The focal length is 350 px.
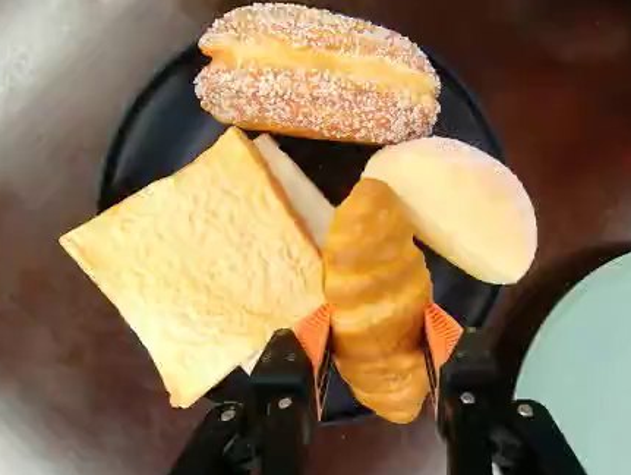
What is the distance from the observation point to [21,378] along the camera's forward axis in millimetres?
249

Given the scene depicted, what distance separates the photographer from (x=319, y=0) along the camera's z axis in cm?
24.1

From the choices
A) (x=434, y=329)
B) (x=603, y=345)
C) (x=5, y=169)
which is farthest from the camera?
(x=5, y=169)

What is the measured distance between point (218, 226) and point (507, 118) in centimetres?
20.7

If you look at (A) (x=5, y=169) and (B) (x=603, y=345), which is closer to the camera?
(B) (x=603, y=345)

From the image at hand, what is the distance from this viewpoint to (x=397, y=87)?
0.183m

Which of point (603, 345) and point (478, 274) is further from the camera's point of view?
point (603, 345)

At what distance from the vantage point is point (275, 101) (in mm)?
186

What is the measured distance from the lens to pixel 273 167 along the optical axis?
218 mm

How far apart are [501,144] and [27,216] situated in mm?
315

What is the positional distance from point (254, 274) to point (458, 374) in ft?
0.397

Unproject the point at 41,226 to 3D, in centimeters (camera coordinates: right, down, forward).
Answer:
(-16.8, -0.6, 24.8)

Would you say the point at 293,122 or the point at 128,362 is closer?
the point at 293,122

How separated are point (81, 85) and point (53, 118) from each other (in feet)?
0.086

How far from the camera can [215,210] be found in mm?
201

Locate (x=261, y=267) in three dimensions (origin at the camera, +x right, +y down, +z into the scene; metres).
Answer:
(-0.029, 0.017, 0.201)

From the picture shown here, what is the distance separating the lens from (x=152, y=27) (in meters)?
0.246

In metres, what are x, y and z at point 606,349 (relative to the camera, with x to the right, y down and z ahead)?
(0.212, 0.082, 0.219)

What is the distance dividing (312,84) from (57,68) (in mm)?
174

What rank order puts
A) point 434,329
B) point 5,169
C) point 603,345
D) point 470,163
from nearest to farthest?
point 434,329
point 470,163
point 603,345
point 5,169

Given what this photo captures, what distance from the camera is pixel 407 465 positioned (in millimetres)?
235

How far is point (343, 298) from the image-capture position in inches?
6.55

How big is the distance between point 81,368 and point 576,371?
33.5cm
